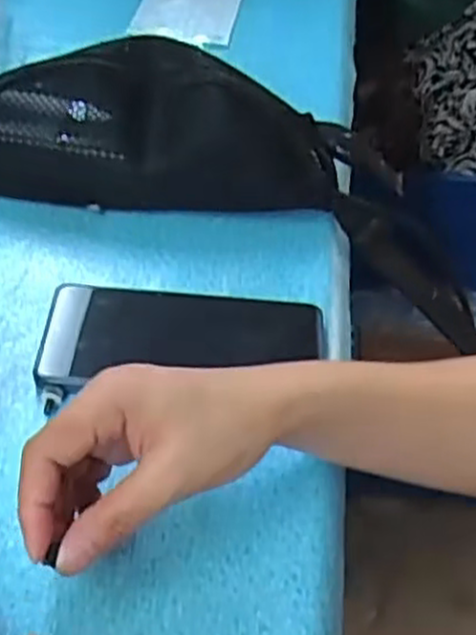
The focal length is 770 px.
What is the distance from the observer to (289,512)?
1.305 feet

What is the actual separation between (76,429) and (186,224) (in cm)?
25.7

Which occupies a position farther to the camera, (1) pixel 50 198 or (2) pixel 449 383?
(1) pixel 50 198

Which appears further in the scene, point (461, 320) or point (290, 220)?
point (461, 320)

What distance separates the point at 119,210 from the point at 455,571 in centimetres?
85.4

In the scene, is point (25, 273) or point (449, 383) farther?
point (25, 273)

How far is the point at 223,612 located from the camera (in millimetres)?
358

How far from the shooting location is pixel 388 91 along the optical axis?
1.465 meters

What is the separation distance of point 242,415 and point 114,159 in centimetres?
24.9

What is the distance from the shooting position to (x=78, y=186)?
534mm

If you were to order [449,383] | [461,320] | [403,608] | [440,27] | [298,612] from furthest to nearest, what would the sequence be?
[440,27] > [403,608] > [461,320] > [449,383] > [298,612]

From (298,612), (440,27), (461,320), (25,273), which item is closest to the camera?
(298,612)

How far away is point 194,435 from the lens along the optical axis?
0.326 metres

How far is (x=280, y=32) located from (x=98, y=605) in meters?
0.714

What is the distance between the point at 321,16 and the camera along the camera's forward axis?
88.6 centimetres

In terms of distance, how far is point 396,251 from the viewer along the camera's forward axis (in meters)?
0.587

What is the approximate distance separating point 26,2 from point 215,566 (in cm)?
56.1

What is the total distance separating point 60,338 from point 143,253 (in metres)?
0.099

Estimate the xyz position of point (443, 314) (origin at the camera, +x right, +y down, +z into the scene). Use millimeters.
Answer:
(159, -2, 611)

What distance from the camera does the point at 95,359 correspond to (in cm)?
44.3

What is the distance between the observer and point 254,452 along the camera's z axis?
34.0 cm

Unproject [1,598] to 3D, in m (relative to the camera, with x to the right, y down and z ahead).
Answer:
(-0.113, 0.134, 0.353)

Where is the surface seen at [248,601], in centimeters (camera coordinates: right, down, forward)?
(0.5, 13.7, 36.3)
